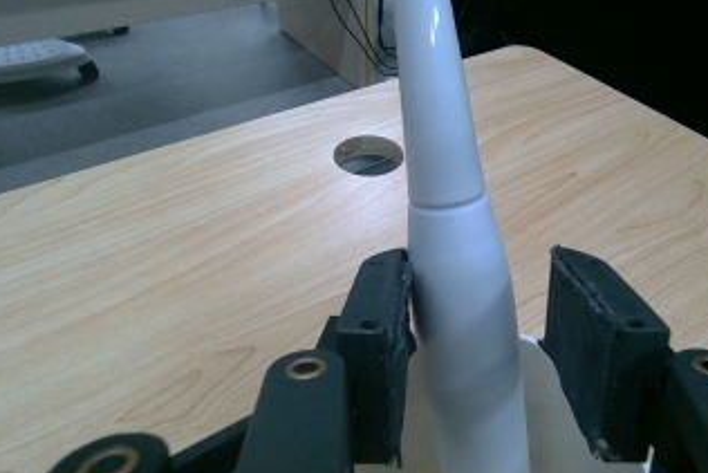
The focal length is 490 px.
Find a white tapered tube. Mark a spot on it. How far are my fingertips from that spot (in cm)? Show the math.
Where the fingertips would meet: pixel (472, 290), depth ≈ 11.2 cm
White tapered tube: pixel (464, 314), depth ≈ 9.7 cm
Ahead = object depth - fingertip depth = 9.7 - 11.2 = -1.5 cm
Right of the fingertips ≈ -0.3 cm
Down from the fingertips ≈ 0.4 cm
Straight-line distance = sqrt(ahead^2 + right^2 + down^2) = sqrt((-1.5)^2 + (-0.3)^2 + 0.4^2) = 1.6 cm
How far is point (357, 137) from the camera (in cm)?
36.3
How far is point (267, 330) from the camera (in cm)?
23.9
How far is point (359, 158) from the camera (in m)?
0.347
